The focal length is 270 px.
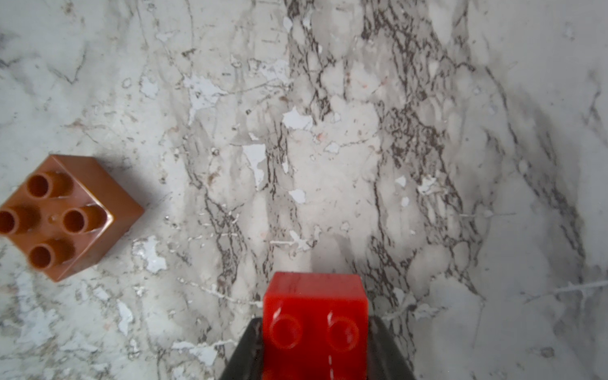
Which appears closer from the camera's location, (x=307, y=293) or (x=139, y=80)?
(x=307, y=293)

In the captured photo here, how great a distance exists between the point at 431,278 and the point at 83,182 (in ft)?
0.486

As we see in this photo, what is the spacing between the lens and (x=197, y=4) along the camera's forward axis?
115mm

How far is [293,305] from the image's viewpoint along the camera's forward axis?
0.249ft

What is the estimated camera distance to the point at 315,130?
0.396 feet

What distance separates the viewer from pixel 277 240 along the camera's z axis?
12.3 centimetres

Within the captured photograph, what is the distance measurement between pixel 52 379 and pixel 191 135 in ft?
0.381

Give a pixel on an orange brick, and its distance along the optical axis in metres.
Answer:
[65,216], 0.097 metres

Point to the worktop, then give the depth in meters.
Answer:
(506, 150), 0.125 meters

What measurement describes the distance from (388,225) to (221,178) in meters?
0.077

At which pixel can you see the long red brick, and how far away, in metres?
[315, 318], 0.076 metres

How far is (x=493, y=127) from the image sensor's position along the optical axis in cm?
12.4

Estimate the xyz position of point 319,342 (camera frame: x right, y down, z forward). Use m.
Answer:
(0.004, 0.038, 0.075)

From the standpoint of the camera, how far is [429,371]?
0.129 meters

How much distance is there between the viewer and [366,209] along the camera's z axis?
0.124 m

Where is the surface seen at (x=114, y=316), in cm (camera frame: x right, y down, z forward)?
(-8.3, 5.1, 12.2)

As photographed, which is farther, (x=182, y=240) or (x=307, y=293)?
(x=182, y=240)

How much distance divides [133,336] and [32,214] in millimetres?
61

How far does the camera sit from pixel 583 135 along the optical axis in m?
0.126

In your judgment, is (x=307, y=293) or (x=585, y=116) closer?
(x=307, y=293)
